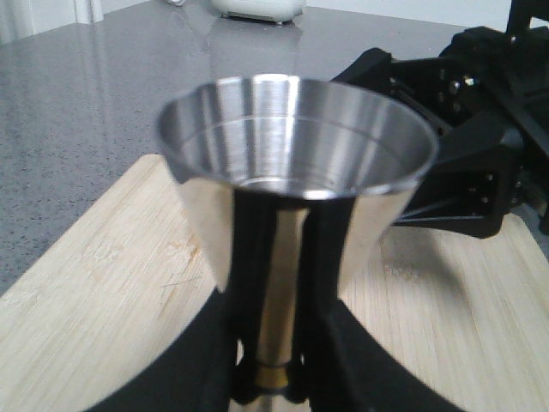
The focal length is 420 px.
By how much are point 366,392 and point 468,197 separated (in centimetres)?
14.6

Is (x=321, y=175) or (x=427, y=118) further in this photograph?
(x=427, y=118)

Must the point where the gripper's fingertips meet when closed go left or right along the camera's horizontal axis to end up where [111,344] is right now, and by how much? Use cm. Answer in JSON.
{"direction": "left", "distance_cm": 6.8}

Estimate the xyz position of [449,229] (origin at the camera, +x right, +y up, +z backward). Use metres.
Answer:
(0.078, -0.018, -0.191)

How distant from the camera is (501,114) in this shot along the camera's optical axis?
0.18 metres

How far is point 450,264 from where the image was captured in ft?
0.81

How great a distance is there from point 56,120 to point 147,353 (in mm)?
301

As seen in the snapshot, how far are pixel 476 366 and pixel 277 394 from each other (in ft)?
0.42

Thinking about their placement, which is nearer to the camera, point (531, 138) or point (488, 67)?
point (531, 138)

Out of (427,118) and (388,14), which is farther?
(388,14)

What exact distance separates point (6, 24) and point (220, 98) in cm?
67.3

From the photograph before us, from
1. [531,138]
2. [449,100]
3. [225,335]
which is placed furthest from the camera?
[449,100]

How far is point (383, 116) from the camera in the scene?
0.09m

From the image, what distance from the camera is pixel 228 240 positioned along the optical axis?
6.5 cm

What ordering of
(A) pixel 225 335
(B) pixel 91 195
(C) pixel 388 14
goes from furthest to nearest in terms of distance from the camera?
(C) pixel 388 14, (B) pixel 91 195, (A) pixel 225 335

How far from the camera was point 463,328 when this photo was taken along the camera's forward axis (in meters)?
0.20

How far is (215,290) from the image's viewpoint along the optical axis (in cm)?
10.2

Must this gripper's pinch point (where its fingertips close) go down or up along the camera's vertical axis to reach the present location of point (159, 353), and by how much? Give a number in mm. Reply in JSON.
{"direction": "down", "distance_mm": 35}

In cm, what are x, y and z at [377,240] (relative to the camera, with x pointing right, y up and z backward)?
(1.8, -0.9, -7.3)

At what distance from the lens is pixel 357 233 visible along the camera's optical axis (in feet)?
0.21

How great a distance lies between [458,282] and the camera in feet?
0.76

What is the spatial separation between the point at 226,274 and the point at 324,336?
0.03 metres

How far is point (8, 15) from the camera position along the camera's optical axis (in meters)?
0.61

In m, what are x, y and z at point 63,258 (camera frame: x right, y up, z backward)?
(-0.108, -0.036, -0.217)

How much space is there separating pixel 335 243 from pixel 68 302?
17.2 centimetres

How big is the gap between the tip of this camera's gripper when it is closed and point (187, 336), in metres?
0.04

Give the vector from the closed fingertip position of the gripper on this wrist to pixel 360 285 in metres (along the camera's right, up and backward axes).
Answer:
(0.045, -0.018, -0.106)
